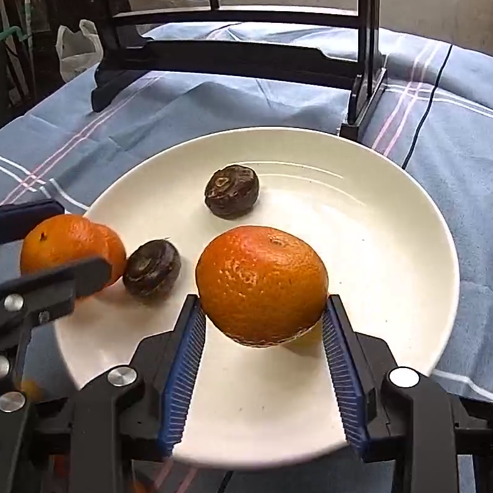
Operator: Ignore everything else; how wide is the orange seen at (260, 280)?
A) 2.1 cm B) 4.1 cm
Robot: B
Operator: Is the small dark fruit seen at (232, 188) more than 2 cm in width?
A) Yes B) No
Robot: A
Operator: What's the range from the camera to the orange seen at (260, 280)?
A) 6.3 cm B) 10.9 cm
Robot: B
